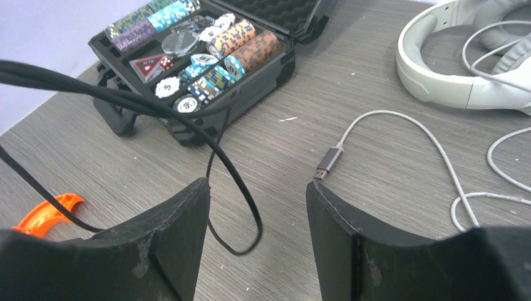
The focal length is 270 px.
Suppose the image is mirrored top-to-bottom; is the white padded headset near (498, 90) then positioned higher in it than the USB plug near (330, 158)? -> No
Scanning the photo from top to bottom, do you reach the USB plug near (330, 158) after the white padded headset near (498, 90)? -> Yes
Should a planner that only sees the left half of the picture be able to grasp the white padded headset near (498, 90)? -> No
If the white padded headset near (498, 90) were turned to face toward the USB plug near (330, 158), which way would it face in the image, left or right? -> Left
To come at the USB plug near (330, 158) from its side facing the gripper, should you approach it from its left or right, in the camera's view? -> Left
